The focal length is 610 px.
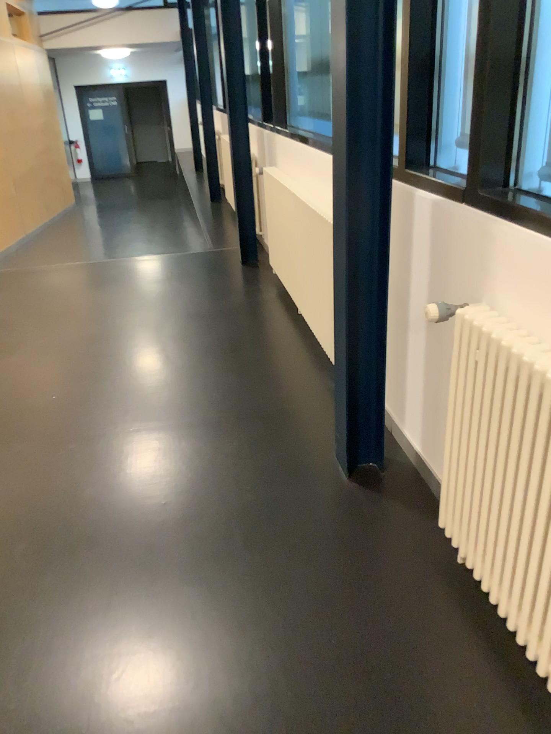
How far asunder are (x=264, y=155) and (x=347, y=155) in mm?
2881

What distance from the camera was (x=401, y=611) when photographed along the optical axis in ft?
5.82

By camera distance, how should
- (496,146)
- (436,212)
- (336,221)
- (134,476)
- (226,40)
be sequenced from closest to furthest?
(496,146), (436,212), (336,221), (134,476), (226,40)

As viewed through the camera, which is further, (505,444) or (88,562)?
(88,562)

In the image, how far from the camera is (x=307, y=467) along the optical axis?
2.45m

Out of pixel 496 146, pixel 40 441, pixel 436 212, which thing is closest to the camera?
pixel 496 146

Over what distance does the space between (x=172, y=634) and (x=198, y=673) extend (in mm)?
166

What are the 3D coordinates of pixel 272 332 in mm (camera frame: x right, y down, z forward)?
(-10, -164, 3781)

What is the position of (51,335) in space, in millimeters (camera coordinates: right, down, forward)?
(-1443, -152, 3934)

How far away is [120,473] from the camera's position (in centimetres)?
248

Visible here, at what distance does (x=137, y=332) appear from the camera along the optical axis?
153 inches

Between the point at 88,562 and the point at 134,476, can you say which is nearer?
the point at 88,562

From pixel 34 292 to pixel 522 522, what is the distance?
14.0 ft

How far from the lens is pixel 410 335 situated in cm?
230

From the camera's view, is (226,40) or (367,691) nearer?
(367,691)

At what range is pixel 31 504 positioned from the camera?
2.32 metres

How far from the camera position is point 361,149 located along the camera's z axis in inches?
76.3

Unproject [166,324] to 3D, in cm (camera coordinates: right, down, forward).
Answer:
(-71, -23, 400)

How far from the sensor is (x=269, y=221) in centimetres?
457

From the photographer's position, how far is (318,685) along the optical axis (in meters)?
1.56

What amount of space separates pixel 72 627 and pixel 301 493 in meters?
0.92

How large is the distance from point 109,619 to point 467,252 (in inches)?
59.7

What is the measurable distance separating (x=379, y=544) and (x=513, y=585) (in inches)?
22.1
